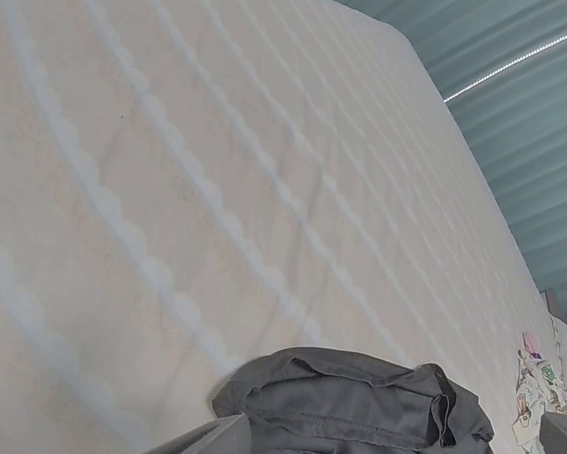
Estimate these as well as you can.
[INFO] lens-to-spot at x=362, y=392 distance: 25.4 cm
[INFO] the spot at x=121, y=232 or the spot at x=520, y=348 nearer camera: The spot at x=121, y=232
[INFO] the spot at x=452, y=16 observed depth: 125.6 cm
[INFO] measured depth of the spot at x=159, y=105: 26.8 cm
[INFO] sensor-to-spot at x=201, y=321 distance: 21.7 cm
[INFO] the spot at x=465, y=84 z distance from camera: 134.3 cm
[INFO] the spot at x=201, y=321 / the spot at x=452, y=16 distance: 172.7 cm
